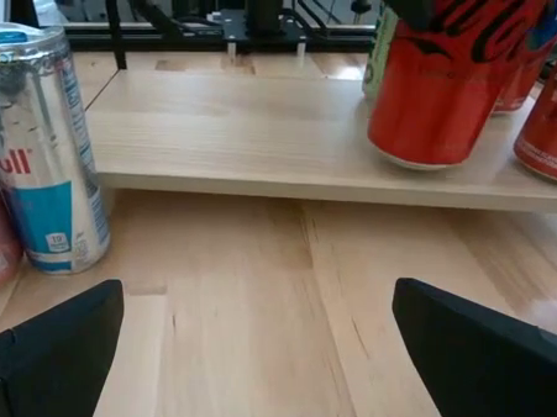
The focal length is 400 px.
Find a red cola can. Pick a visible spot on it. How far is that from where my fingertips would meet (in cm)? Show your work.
Where the fingertips would meet: pixel (264, 293), depth ≈ 10.9 cm
Red cola can: pixel (452, 62), depth ≈ 20.8 cm
Ahead = object depth - fingertip depth = 20.8 - 10.9 = 9.9 cm
Right of the fingertips ≈ 10.8 cm
Down from the fingertips ≈ -10.4 cm
Distance = √(ahead² + right² + down²) = √(9.9² + 10.8² + (-10.4)²) = 18.0 cm
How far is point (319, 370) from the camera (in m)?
0.199
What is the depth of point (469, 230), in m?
0.289
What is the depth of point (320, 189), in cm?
25.5
